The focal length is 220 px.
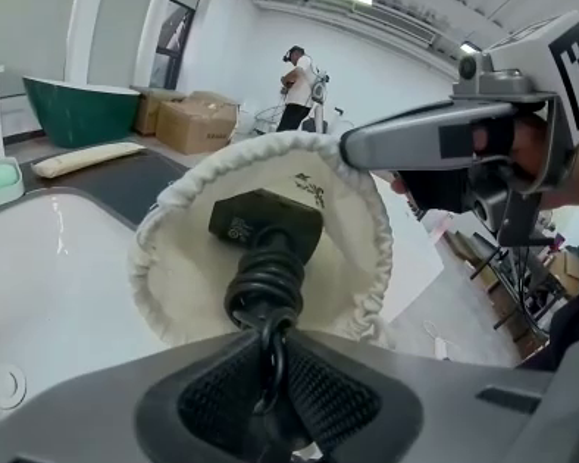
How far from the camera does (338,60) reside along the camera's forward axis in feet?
10.848

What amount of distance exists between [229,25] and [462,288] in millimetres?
5212

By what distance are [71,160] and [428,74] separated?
4630 mm

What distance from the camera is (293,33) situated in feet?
10.550

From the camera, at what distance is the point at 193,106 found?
2.179 metres

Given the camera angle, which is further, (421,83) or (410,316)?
(421,83)

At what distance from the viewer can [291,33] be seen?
322.0 centimetres

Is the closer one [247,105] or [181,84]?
[181,84]

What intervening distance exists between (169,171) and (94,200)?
0.144 metres

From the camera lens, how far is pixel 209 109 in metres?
2.244

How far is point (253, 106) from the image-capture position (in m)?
3.935

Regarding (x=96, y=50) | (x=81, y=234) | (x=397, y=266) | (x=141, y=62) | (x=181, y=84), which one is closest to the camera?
(x=81, y=234)

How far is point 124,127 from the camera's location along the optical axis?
1.866 m

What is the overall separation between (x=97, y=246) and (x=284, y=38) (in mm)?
4746

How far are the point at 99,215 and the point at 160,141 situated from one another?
2.587 m

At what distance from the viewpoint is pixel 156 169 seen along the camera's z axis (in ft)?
1.058

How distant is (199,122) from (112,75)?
4.513ft

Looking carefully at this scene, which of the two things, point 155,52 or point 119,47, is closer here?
point 119,47

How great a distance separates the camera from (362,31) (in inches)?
107.59

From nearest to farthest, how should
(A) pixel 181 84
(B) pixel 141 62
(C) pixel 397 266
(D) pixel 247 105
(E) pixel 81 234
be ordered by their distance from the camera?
(E) pixel 81 234, (C) pixel 397 266, (B) pixel 141 62, (A) pixel 181 84, (D) pixel 247 105

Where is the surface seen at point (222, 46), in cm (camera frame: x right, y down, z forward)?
(-107.6, -319.1, 298.8)

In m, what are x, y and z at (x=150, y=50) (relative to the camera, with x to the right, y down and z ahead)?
(-1.733, -2.347, 2.009)

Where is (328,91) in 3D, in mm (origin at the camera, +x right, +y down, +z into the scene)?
(755, -2537, 3623)
